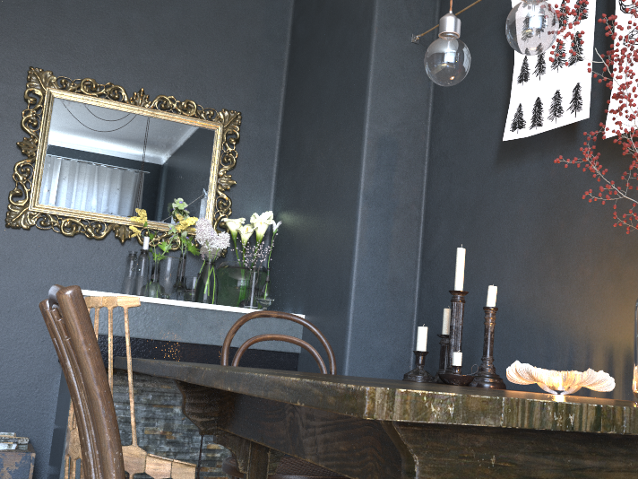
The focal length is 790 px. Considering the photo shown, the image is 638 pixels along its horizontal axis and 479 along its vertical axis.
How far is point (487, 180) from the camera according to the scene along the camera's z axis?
9.45 feet

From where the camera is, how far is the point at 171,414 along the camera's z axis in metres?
3.86

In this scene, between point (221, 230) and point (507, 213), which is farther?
point (221, 230)

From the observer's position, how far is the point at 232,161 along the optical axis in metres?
4.14

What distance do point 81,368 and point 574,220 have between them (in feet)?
5.93

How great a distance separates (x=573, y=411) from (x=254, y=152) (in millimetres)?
3506

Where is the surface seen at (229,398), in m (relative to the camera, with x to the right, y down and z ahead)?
(-0.22, 0.40, 2.01)

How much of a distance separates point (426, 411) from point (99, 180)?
11.0 feet

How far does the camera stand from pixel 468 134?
3059mm

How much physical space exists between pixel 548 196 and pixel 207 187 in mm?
2029

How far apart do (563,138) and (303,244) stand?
1516mm

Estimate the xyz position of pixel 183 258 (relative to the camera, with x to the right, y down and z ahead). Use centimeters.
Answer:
(-66, 9, 392)

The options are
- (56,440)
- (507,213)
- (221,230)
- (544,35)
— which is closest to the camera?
(544,35)

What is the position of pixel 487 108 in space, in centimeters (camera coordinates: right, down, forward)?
(63, -49, 296)

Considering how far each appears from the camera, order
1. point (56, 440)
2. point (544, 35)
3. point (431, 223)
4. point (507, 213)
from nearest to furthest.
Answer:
point (544, 35)
point (507, 213)
point (431, 223)
point (56, 440)

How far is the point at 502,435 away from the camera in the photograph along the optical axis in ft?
3.26

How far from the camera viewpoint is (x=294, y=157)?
158 inches

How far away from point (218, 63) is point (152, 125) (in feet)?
1.64

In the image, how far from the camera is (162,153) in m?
4.01

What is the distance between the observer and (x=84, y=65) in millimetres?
3940

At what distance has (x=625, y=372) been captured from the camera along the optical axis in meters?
2.11

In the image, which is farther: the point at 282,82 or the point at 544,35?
the point at 282,82

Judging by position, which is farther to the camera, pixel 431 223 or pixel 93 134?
pixel 93 134
